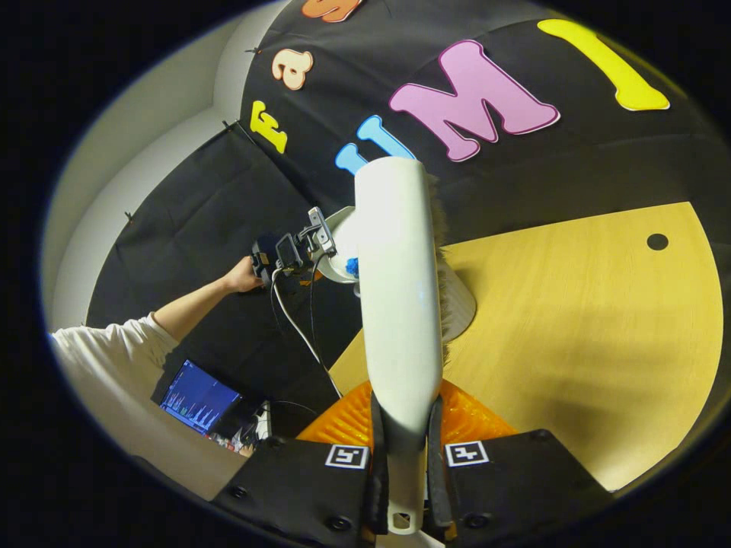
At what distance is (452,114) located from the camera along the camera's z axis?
0.446m

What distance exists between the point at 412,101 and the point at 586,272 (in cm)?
61.9

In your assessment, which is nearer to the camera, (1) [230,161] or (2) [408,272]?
(2) [408,272]

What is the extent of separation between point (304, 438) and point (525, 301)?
0.517 metres

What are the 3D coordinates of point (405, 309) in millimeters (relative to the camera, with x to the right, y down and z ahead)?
(16, 16, 95)

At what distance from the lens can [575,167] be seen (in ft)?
1.161

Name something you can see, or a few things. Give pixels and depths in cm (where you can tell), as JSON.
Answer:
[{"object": "dustpan", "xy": [343, 244]}, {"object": "wooden table", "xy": [596, 334], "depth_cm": 25.4}, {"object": "lit screen", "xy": [200, 396]}, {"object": "bin", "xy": [461, 304]}, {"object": "white sleeve", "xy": [109, 358]}, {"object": "white broom", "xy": [398, 290], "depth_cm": 9.6}]

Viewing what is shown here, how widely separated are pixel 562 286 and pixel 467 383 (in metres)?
0.300

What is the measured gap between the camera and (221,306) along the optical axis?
125.0 centimetres

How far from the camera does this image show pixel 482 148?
485mm

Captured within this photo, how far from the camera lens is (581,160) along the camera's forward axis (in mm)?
329

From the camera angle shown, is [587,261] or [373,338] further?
[587,261]

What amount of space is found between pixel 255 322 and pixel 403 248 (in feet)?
4.685

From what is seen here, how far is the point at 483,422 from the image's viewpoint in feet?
0.243

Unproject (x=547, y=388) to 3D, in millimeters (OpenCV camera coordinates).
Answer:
(285, 212, 269)

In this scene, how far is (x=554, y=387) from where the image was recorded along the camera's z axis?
10.19 inches

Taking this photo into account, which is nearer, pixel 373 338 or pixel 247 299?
pixel 373 338

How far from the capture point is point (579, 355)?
25.8 cm
